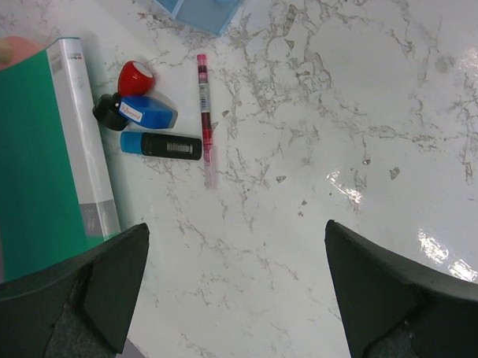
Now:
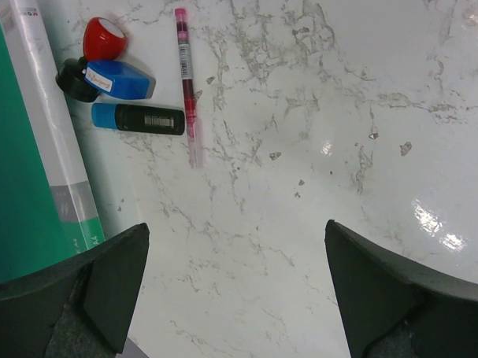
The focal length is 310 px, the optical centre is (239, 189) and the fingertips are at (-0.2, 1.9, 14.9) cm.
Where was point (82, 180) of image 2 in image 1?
[108, 199]
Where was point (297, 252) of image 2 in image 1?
[300, 266]
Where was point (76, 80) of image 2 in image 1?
[110, 112]
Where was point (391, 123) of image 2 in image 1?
[381, 151]
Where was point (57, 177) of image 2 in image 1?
[86, 196]
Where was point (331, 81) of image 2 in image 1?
[329, 115]
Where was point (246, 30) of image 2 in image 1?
[257, 72]
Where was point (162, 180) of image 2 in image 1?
[179, 200]
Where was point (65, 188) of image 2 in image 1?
[93, 205]
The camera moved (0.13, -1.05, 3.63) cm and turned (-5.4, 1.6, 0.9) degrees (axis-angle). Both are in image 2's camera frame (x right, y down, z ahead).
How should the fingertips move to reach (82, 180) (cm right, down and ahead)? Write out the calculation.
In image 1: (108, 199)
Lens distortion: small, but the parallax is too slight for a reliable depth
Depth by eye: about 33.1 cm
Right of the camera = (x - centre x) * depth / focal length = (82 - 239) * 33.1 / 310 = -16.8 cm
Down from the camera = (y - centre y) * depth / focal length = (180 - 189) * 33.1 / 310 = -1.0 cm
Offset = (right, down, depth) - fingertips = (-16.8, -1.0, 33.1) - (-0.2, 1.9, 14.9) = (-16.6, -2.9, 18.2) cm
Would closing now pinch that exact spot? no
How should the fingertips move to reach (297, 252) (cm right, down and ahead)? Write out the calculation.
In image 1: (300, 266)
Lens distortion: small, but the parallax is too slight for a reliable depth
Depth by eye: about 29.6 cm
Right of the camera = (x - centre x) * depth / focal length = (297 - 239) * 29.6 / 310 = 5.5 cm
Down from the camera = (y - centre y) * depth / focal length = (252 - 189) * 29.6 / 310 = 6.0 cm
Offset = (right, down, depth) - fingertips = (5.5, 6.0, 29.6) - (-0.2, 1.9, 14.9) = (5.7, 4.1, 14.7) cm
Would closing now pinch that exact spot? no
